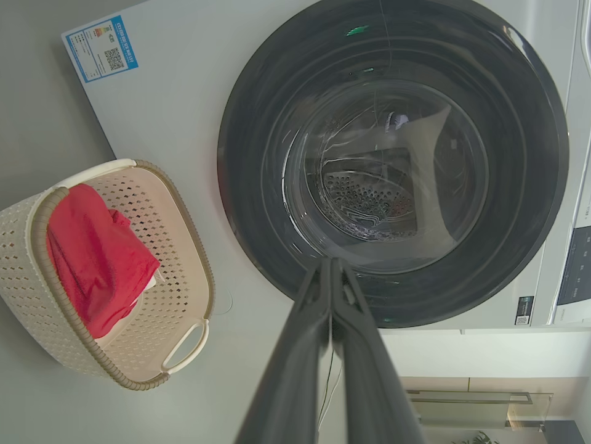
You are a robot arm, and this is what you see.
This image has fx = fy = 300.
1. Which is closer to where the photo was taken from, the surface at (188, 300) or the surface at (163, 184)?
a. the surface at (188, 300) b. the surface at (163, 184)
b.
2. How much distance separates the camera from the surface at (167, 213)?
a. 14.6 cm b. 41.3 cm c. 24.6 cm
b.
3. What depth does the camera see the surface at (131, 180) at?
a. 13.1 cm b. 38.7 cm c. 22.5 cm
b.
